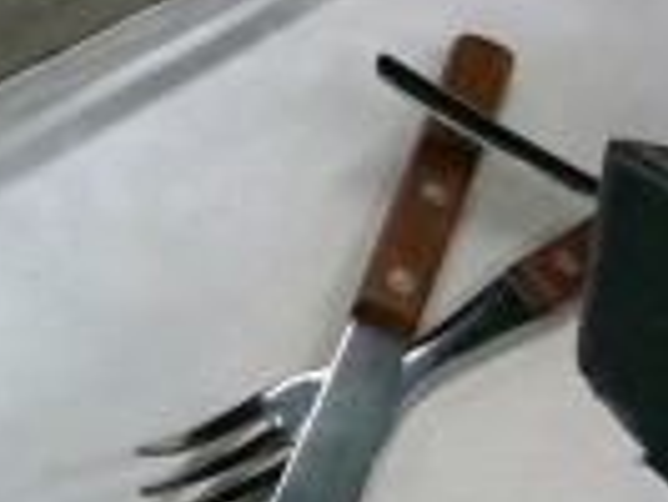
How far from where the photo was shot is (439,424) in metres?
0.232

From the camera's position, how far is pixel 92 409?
21.0cm

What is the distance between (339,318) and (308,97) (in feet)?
0.209

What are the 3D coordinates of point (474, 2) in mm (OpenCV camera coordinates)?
(38, -70, 315)

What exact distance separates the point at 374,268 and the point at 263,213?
0.030m

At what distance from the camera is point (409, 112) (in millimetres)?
282

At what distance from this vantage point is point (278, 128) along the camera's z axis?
0.873ft

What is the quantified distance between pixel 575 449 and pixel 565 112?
0.317 ft

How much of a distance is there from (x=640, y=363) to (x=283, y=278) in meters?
0.146

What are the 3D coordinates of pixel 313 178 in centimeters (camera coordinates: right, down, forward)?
(-0.5, -1.7, 26.0)

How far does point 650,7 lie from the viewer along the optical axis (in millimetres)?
336

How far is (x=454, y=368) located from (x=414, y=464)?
2.5 centimetres

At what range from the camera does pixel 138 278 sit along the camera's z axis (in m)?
0.230

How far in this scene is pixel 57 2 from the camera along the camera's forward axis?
0.240 meters

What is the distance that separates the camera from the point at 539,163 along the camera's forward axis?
0.862 ft

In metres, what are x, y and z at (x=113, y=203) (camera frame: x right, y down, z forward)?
(-0.049, -0.010, 0.239)

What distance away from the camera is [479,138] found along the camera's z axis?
0.260m

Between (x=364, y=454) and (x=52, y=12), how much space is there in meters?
0.118
